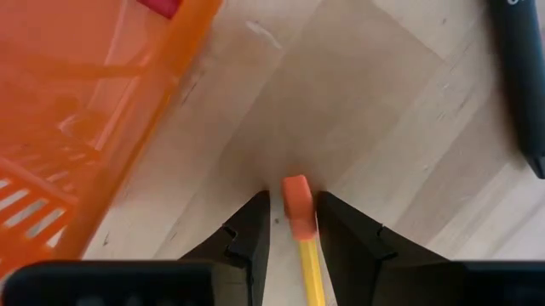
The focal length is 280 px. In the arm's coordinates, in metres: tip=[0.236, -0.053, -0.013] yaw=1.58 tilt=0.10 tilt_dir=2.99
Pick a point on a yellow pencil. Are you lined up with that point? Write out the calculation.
Yellow pencil: pixel (304, 246)
Going straight down, the gripper lands at: (296, 202)
Offset right in the picture ≈ 0.004 m
Offset up in the picture ≈ -0.019 m
Picture right, in the arm's axes = (cos(yaw), sin(yaw)) = (cos(1.58), sin(1.58)) = (-0.009, 1.000)
Picture up, in the arm's axes = (-sin(yaw), cos(yaw)) = (-1.000, -0.009)
Move = offset right × picture right + offset up × picture up = 0.004 × (-0.009, 1.000) + (-0.019) × (-1.000, -0.009) = (0.019, 0.004) m
New position = tip + move = (0.236, -0.053) + (0.019, 0.004) = (0.255, -0.049) m
Distance to move = √(0.019² + 0.004²) = 0.019 m
Lined up (within 0.02 m)? 0.019 < 0.02, so yes
